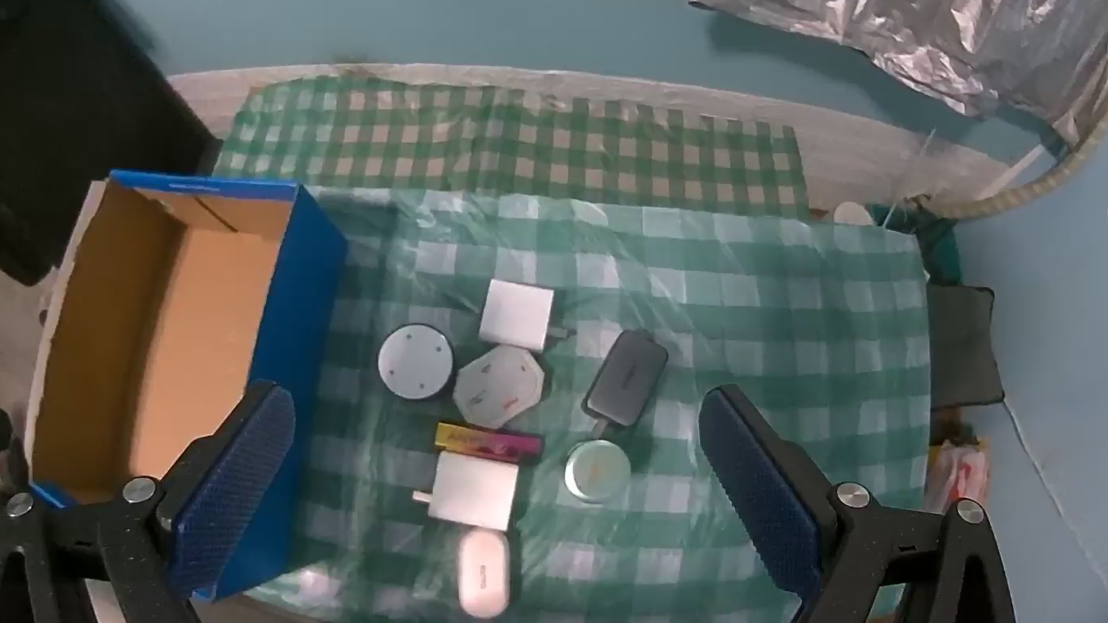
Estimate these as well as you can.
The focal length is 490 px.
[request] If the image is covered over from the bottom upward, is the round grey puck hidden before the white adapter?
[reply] No.
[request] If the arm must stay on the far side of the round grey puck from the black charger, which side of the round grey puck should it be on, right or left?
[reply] Left.
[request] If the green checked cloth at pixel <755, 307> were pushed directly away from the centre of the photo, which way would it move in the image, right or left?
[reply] Right.
